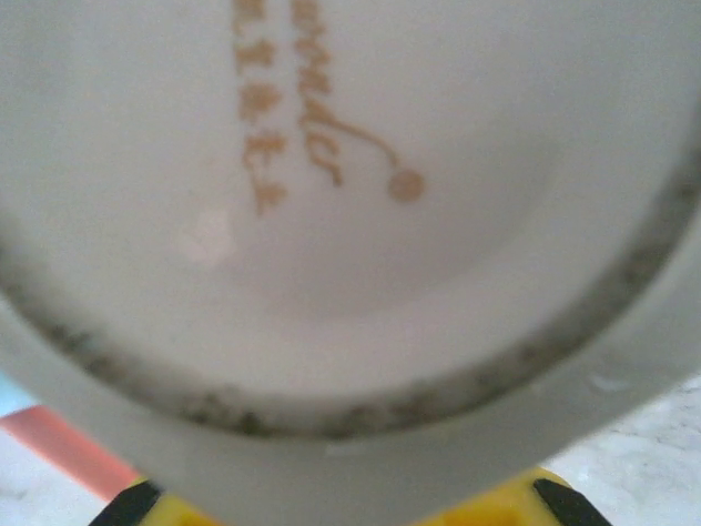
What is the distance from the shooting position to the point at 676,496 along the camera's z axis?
0.446ft

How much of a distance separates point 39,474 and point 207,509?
155 mm

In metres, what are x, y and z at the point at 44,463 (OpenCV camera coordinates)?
(-0.117, 0.076, 0.164)

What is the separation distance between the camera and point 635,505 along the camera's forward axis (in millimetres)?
137

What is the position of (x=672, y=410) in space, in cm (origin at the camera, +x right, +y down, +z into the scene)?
(10.2, 4.7, 13.7)

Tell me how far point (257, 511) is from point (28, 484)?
0.161 meters

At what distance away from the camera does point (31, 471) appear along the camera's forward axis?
165 mm

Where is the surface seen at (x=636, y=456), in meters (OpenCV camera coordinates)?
(0.091, 0.062, 0.138)

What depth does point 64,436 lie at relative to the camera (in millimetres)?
157

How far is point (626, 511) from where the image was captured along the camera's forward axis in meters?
0.138

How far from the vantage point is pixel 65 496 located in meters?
0.163

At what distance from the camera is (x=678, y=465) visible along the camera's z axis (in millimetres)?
136

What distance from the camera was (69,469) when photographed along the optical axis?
149mm

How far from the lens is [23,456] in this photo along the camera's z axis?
0.543ft
